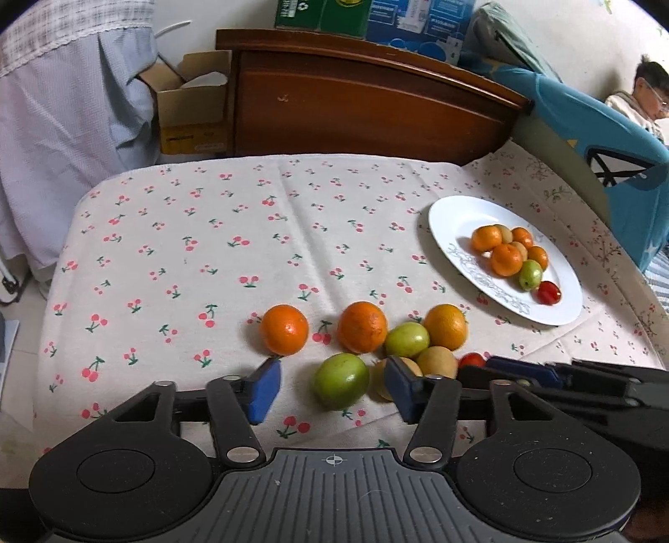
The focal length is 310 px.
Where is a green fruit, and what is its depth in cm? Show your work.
Location: (341, 380)
Opposite edges: (317, 400), (363, 361)
Size in the image = √((363 - 317)² + (400 - 361)²) = 60 px
True size ≈ 3.3 cm
Distance = focal length × true size / size in the image = 310 × 3.3 / 60 = 17.1 cm
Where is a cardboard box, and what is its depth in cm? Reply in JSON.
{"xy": [192, 113], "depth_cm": 43.9}
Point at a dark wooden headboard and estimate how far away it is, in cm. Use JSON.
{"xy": [367, 109], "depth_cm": 38.7}
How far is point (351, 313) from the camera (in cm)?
18.9
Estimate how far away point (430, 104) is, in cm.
38.9
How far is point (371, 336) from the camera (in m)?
0.184
